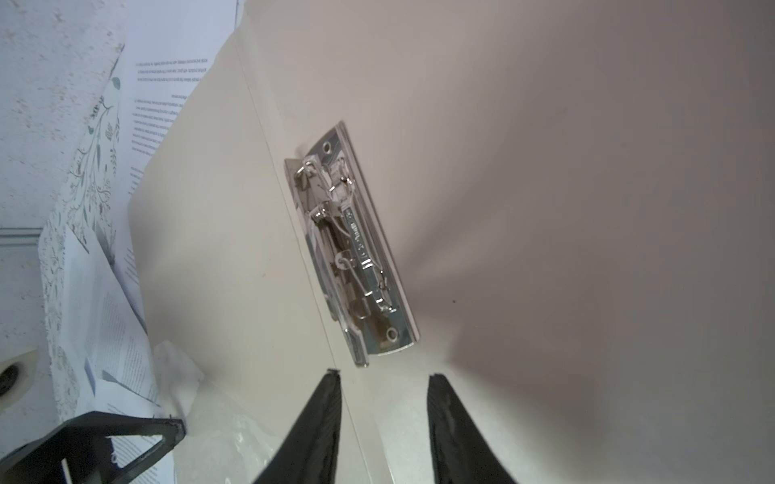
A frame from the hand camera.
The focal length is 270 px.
1. Actual length of the small silver metal clip, please.
10.1 centimeters
2. Judging from the image, how far is the small silver metal clip at (x=335, y=209) from the sheet at (x=103, y=336)?
42.1 centimeters
